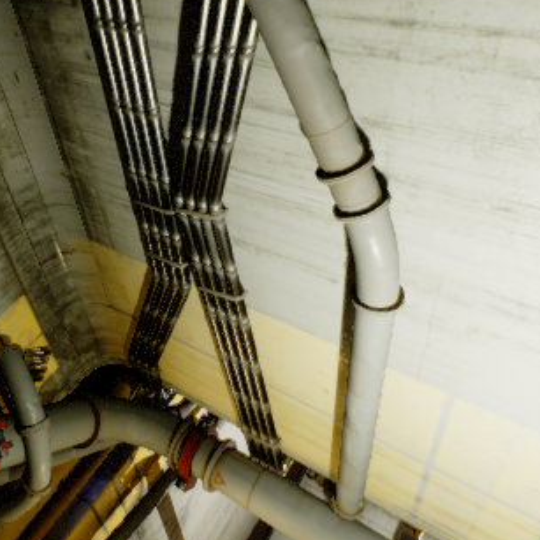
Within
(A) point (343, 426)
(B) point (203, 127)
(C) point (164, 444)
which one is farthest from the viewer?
(C) point (164, 444)

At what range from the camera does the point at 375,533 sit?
242 inches

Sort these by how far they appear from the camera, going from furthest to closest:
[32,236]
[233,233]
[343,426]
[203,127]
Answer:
[32,236] > [343,426] > [233,233] > [203,127]

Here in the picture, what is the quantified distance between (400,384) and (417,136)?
215cm

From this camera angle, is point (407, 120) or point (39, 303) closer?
point (407, 120)

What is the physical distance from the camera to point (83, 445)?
20.8 feet

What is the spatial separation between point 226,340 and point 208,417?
1965 mm

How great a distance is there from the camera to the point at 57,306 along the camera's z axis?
20.0 feet

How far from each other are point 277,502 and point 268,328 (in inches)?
92.1

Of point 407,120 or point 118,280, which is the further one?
point 118,280

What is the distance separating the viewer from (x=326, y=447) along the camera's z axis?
19.2 feet

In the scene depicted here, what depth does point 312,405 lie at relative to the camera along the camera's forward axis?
545 centimetres

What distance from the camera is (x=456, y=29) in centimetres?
264

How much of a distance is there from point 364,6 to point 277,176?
1.26 meters

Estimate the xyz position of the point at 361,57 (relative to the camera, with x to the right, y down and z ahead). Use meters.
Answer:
(0.44, -1.09, 2.92)

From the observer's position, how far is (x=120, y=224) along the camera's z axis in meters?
5.07

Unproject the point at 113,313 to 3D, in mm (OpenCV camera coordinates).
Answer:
(-1850, 509, 6420)

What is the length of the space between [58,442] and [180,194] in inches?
129

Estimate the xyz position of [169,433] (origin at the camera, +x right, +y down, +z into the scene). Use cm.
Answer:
(-123, 193, 677)

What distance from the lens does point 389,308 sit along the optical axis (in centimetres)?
371

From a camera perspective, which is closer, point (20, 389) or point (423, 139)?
point (423, 139)

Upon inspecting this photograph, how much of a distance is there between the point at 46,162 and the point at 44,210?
0.57 meters

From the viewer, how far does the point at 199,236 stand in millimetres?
4343
